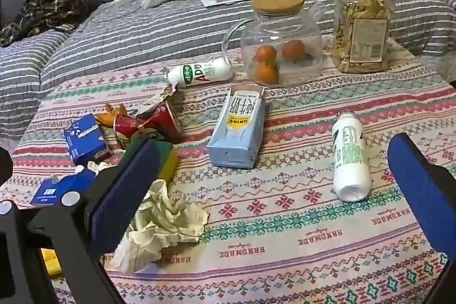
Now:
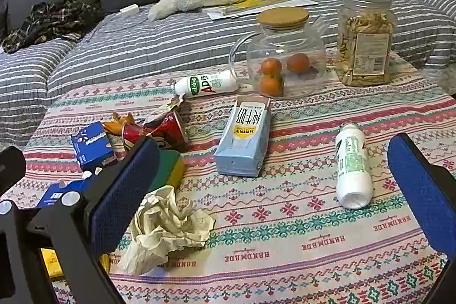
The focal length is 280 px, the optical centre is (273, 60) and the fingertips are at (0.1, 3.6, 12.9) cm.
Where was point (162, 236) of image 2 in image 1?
[155, 232]
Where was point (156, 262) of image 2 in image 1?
[149, 258]
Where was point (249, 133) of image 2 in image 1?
[243, 123]
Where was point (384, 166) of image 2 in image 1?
[382, 156]
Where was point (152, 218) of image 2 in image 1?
[143, 214]
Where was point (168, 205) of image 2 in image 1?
[160, 200]
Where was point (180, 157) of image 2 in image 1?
[173, 149]
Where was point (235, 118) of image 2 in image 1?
[229, 107]
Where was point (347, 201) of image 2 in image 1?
[344, 193]
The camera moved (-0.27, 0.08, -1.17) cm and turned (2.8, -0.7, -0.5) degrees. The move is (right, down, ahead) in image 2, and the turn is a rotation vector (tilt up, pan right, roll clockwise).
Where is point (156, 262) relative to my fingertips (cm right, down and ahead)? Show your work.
Same point in image 1: (149, 258)
Lens distortion: large, but it mostly cancels out here
With the camera's turn undone = (149, 258) rotated by (-2.8, 0.7, 0.5) degrees = (147, 277)
Disparity in y = 277 − 262 = 15 px
Pixels from centre = 277 − 60 = 217 px
Depth = (focal length × move down − pixels from centre × move ahead) ÷ disparity = (280 × 0.08 − 217 × (-1.17)) ÷ 15 = (22.4 − (-253.89)) ÷ 15 = 276.29 ÷ 15 = 18.4 cm
Right of the camera ≈ -10.4 cm
Down from the camera ≈ 17.9 cm
Offset = (right, down, depth) − fingertips = (-10.4, 17.9, 18.4) − (0.1, 3.6, 12.9) = (-10.5, 14.3, 5.5) cm
If I closed now, would that point be between the fingertips? no
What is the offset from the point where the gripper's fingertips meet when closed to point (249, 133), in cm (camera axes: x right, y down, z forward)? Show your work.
Same point in image 1: (243, 123)
Lens distortion: small
With the camera's turn undone = (243, 123) rotated by (-2.8, 0.7, 0.5) degrees = (245, 137)
Disparity in x = 245 − 249 = -4 px, too small to triangulate
Depth by eye ≈ 33.0 cm
Right of the camera ≈ -2.9 cm
Down from the camera ≈ 8.8 cm
Offset = (right, down, depth) − fingertips = (-2.9, 8.8, 33.0) − (0.1, 3.6, 12.9) = (-3.0, 5.2, 20.1) cm
If I closed now, would that point be between the fingertips? no
